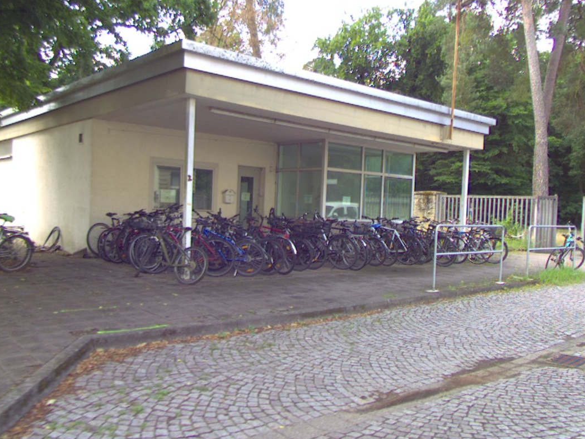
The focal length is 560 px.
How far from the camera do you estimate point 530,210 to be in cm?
2288

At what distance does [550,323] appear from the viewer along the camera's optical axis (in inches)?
331

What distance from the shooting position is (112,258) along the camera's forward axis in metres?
11.1

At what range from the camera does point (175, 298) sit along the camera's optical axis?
301 inches

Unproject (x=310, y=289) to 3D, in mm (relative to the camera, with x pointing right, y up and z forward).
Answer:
(274, -1098, 9092)

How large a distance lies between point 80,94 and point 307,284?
6.69 metres

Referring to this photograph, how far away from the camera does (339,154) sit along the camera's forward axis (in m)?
18.8

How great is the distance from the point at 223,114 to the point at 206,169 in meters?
3.53

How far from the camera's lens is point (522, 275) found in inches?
492

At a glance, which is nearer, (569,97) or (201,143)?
(201,143)

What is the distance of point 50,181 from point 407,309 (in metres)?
9.85

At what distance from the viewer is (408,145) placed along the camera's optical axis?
1604 centimetres

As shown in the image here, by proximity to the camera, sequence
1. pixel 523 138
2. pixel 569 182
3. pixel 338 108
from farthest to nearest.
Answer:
1. pixel 569 182
2. pixel 523 138
3. pixel 338 108

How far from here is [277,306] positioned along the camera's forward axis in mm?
7621

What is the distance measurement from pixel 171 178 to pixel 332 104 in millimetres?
6851

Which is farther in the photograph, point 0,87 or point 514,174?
point 514,174

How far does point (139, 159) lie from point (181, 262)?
14.8 feet

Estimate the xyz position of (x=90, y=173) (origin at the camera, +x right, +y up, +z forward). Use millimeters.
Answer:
(-4482, 991, 12029)

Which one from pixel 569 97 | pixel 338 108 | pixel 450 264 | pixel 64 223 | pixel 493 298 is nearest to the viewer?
pixel 493 298

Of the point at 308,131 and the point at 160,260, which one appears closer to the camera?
the point at 160,260

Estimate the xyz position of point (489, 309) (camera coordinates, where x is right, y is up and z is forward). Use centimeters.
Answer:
(311, -138, 912)

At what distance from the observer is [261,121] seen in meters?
12.0

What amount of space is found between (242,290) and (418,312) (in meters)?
2.67
